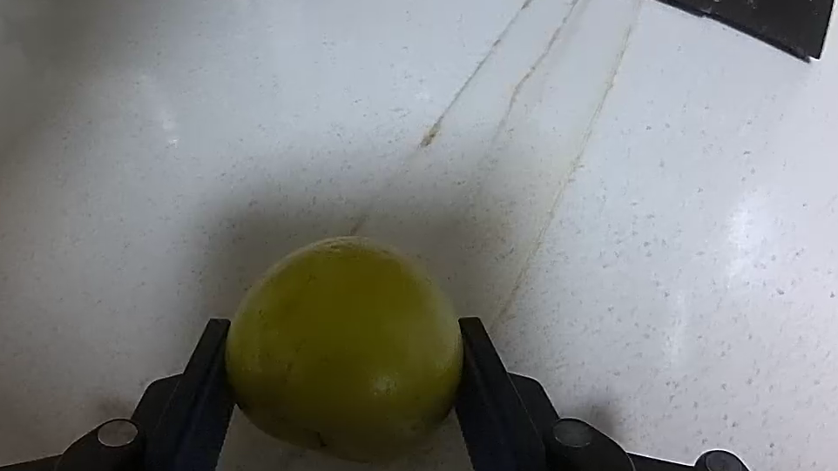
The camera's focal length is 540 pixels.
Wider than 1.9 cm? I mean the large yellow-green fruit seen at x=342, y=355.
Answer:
Yes
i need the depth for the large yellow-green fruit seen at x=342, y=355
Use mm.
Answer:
I'd say 87 mm.
